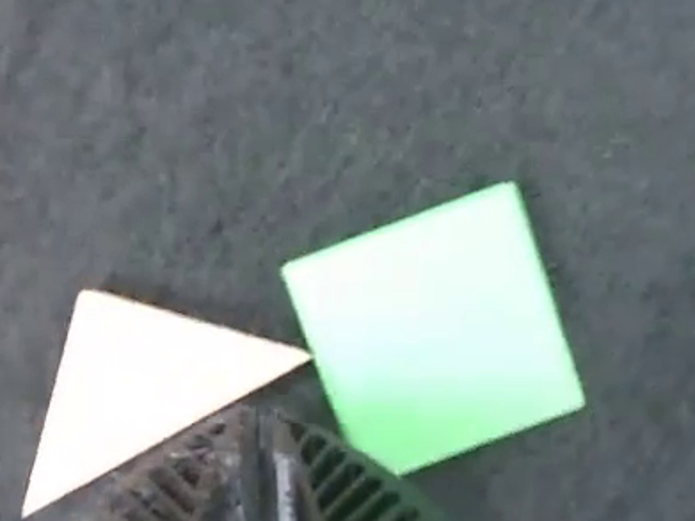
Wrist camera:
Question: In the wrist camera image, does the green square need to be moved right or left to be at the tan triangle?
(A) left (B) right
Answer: A

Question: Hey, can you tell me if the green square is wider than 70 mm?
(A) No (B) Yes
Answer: A

